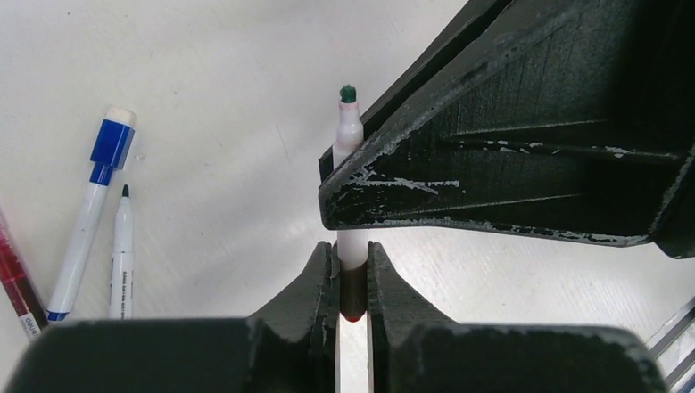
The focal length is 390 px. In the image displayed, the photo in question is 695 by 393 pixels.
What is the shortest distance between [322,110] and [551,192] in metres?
0.169

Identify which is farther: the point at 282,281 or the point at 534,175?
the point at 282,281

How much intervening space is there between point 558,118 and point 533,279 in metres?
0.223

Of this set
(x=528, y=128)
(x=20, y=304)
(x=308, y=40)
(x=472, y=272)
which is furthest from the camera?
(x=472, y=272)

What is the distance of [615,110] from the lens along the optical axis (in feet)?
0.276

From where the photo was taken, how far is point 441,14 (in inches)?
10.51

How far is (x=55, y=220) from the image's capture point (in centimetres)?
20.2

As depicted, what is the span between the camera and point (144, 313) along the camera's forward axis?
0.689ft

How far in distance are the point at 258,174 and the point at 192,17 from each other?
0.097 meters

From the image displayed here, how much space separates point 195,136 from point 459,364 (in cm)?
21.8

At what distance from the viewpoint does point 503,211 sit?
96 millimetres

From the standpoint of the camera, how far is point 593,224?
0.091 m

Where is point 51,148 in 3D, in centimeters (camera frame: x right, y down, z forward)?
(-15.3, -2.5, 20.4)

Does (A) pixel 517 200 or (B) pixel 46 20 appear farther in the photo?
(B) pixel 46 20

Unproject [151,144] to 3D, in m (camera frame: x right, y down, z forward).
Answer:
(-0.108, -0.028, 0.216)

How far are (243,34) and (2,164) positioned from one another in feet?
0.464

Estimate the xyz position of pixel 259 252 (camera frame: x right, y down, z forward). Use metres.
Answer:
(-0.051, 0.033, 0.227)

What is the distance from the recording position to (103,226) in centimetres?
20.7

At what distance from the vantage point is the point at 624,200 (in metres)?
0.089

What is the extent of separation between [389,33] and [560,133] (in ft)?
0.645

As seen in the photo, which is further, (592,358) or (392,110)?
(392,110)

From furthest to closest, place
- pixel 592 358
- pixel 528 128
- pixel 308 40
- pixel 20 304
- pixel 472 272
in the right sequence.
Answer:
pixel 472 272 > pixel 308 40 > pixel 20 304 > pixel 528 128 > pixel 592 358

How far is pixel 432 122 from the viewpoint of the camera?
8.5 cm
